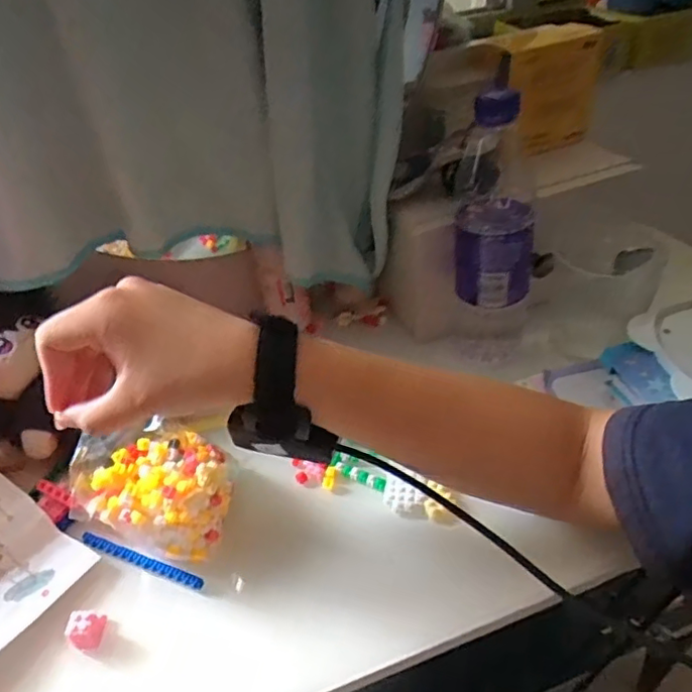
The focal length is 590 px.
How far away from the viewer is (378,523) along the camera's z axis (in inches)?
16.47

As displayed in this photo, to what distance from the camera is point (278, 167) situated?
0.501 meters

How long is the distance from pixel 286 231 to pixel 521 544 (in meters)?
0.325

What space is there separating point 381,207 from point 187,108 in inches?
7.13

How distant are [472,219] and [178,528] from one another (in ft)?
1.052

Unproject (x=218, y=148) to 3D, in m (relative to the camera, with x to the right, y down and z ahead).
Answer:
(-0.104, -0.161, 0.486)

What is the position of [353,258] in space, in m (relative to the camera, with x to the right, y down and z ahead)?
(0.007, -0.083, 0.564)

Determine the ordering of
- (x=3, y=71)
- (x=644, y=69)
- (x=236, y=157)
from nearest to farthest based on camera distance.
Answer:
(x=3, y=71) → (x=236, y=157) → (x=644, y=69)

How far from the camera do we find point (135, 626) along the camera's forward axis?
0.377 metres

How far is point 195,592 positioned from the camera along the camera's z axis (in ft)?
1.274

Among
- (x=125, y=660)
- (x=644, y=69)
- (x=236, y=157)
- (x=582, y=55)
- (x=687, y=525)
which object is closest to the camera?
(x=687, y=525)

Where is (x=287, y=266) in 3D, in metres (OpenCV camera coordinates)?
(-0.054, -0.074, 0.556)

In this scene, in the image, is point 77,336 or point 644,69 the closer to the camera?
point 77,336

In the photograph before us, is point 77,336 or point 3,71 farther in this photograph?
point 3,71

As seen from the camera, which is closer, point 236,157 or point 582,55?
point 236,157

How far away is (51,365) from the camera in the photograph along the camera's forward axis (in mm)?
319

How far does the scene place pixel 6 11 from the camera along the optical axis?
0.392 meters

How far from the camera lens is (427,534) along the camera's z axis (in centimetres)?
40.5

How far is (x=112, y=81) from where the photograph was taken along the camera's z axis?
0.437 meters

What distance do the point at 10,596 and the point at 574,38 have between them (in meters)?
0.650

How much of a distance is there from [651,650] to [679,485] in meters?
0.185

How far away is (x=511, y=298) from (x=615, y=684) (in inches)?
11.63

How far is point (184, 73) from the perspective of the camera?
17.45 inches
